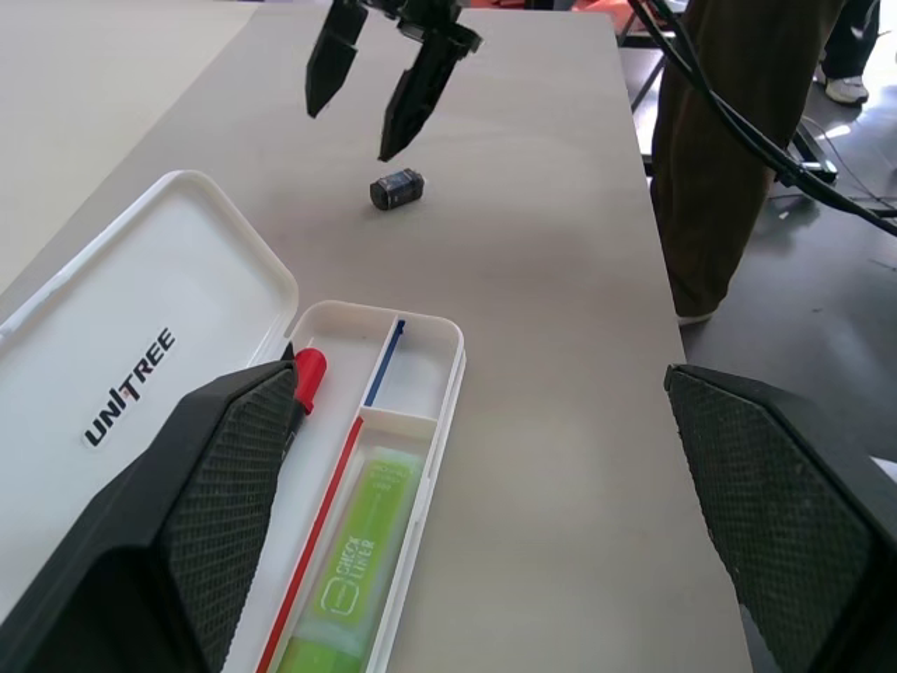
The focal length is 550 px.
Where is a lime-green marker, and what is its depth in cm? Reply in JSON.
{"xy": [341, 613], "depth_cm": 20.4}
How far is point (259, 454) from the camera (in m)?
0.08
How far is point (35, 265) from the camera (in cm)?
37.8
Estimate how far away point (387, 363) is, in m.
0.30
